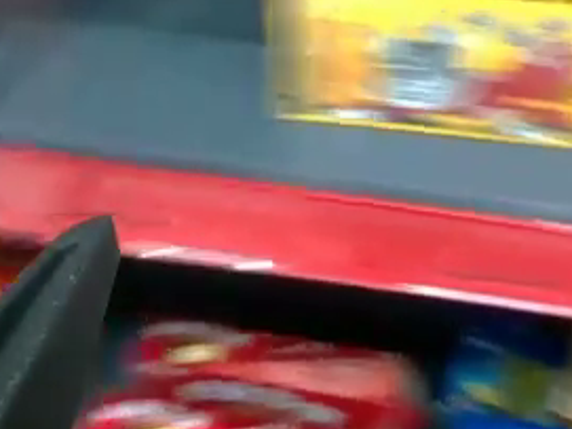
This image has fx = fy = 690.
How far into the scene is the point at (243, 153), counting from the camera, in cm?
32.2 cm

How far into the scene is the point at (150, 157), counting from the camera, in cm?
31.9 cm

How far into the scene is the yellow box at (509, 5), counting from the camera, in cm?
29.3 cm

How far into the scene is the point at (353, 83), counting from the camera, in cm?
32.6 cm

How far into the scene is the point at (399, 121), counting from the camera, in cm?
33.6 cm

